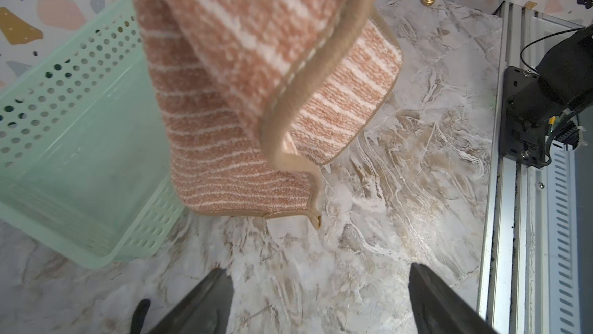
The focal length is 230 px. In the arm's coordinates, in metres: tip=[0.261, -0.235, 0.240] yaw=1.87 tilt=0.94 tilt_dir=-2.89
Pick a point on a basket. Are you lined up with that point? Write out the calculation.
Basket: pixel (52, 95)
Spot straight below the gripper: (311, 270)
Gap right in the image ≈ -0.362 m
Gap up in the image ≈ 0.203 m
Image right, in the arm's axes = (cos(yaw), sin(yaw)) = (cos(1.87), sin(1.87)) = (-0.295, 0.956)
Image up, in the arm's axes = (-sin(yaw), cos(yaw)) = (-0.956, -0.295)
Move = gap right × image right + gap up × image up = -0.362 × (-0.295, 0.956) + 0.203 × (-0.956, -0.295) = (-0.087, -0.406) m
Goal = tip + move = (0.261, -0.235) + (-0.087, -0.406) = (0.174, -0.641) m
Distance to move = √((-0.087)² + (-0.406)²) = 0.415 m
Lined up (within 0.02 m)? 0.415 ≥ 0.02, so no
